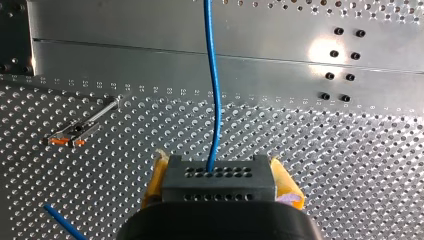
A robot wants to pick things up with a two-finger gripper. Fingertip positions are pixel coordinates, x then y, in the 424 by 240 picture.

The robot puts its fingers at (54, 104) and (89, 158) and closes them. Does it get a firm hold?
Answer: Yes

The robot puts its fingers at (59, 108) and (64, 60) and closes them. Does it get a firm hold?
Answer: No

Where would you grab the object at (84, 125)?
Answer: [[49, 131], [101, 135]]

